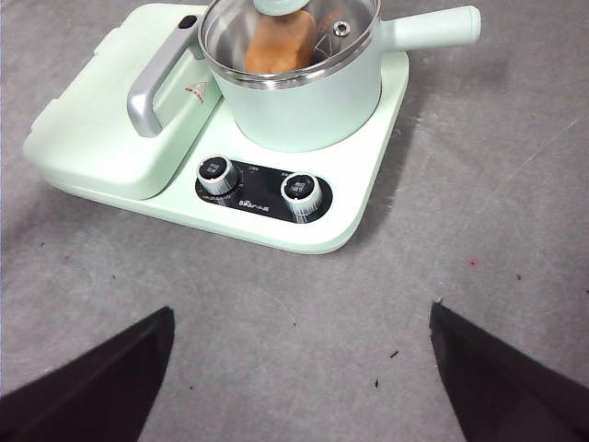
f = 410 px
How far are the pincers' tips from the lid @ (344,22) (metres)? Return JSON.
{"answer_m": 0.276}
